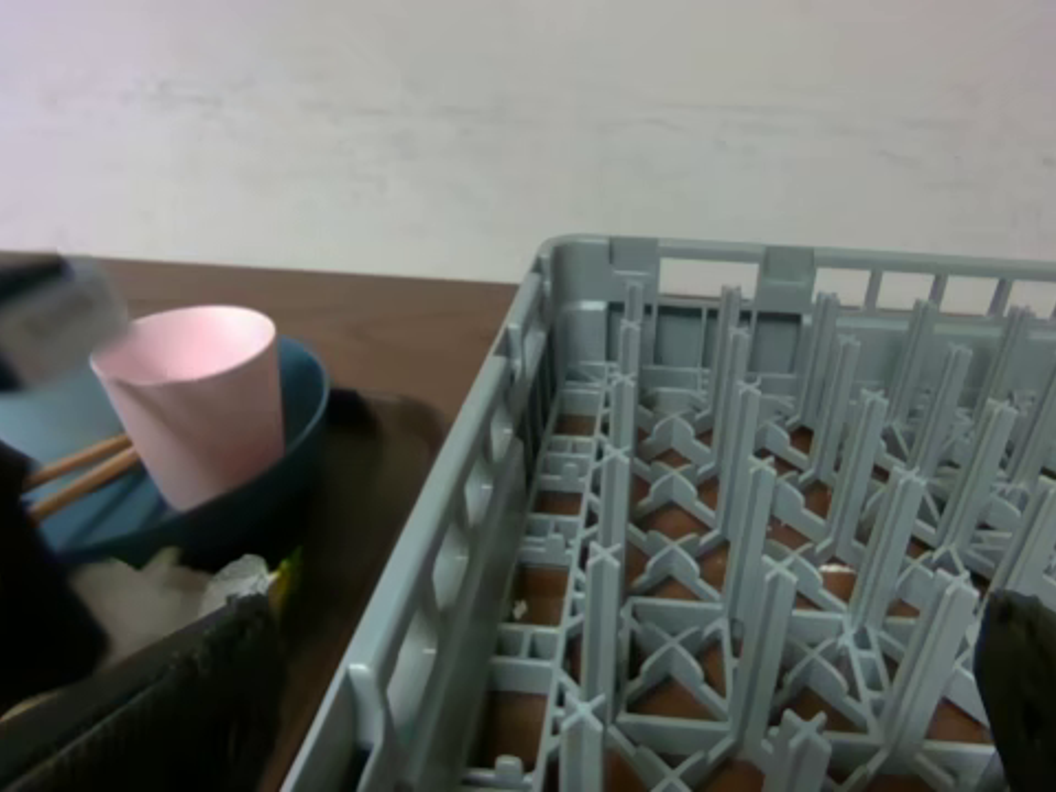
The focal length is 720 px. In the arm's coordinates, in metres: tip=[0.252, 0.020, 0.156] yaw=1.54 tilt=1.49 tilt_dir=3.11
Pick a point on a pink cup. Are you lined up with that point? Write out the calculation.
Pink cup: at (188, 392)
Going straight down, the gripper lands: below the image
Offset right in the image: about -0.179 m
Offset up in the image: about 0.190 m
Image right, in the arm's axes = (cos(yaw), sin(yaw)) = (cos(1.54), sin(1.54)) = (0.031, 1.000)
Image up, in the arm's axes = (-sin(yaw), cos(yaw)) = (-1.000, 0.031)
Move = offset right * image right + offset up * image up = -0.179 * (0.031, 1.000) + 0.190 * (-1.000, 0.031) = (-0.196, -0.173) m
Goal = tip + move = (0.252, 0.020) + (-0.196, -0.173) = (0.056, -0.153) m
Length of the move = sqrt((-0.196)^2 + (-0.173)^2) = 0.261 m
Lined up (within 0.02 m)? 0.261 >= 0.02, so no
